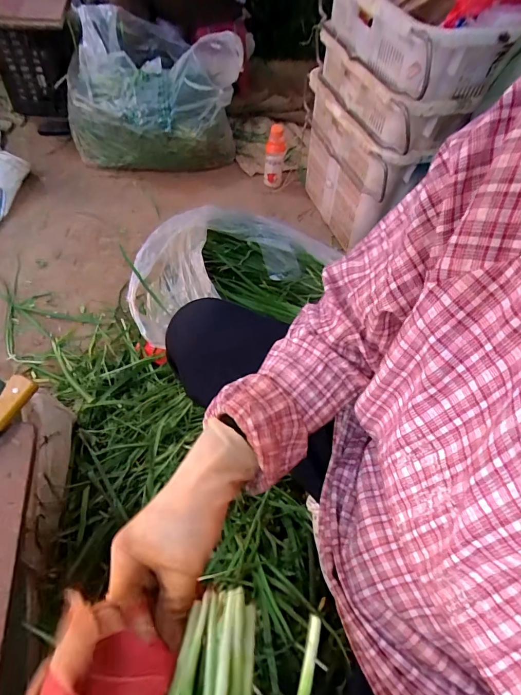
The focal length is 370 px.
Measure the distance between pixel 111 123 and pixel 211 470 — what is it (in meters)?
1.26

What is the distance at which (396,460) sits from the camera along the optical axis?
0.28m

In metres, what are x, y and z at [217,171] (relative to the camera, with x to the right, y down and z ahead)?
(-0.151, -0.611, 1.294)

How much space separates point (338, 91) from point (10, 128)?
46.62 inches

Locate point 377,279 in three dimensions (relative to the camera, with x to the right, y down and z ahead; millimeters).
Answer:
(93, -54, 296)

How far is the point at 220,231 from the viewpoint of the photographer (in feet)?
2.82

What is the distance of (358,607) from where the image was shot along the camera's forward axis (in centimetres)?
31.3

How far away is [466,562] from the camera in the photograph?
21.2cm

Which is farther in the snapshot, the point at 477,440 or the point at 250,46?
the point at 250,46

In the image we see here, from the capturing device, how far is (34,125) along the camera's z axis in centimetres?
137.8

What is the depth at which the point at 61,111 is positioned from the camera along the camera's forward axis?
129.4 centimetres

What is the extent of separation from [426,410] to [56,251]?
1143 mm

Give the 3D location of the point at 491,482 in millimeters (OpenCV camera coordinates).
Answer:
(116, 68, 187)

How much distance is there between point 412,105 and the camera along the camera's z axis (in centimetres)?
75.4

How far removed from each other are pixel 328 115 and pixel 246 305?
0.56 metres

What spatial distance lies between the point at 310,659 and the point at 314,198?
1187 millimetres

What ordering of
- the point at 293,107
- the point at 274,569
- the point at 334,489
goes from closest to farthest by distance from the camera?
the point at 334,489 < the point at 274,569 < the point at 293,107

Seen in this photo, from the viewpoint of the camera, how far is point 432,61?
0.68 metres

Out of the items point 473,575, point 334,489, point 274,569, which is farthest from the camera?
point 274,569

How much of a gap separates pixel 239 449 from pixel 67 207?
116.3cm

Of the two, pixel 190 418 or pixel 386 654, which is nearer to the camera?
pixel 386 654

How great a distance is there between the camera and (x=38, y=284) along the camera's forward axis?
1008 mm

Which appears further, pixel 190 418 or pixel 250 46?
pixel 250 46
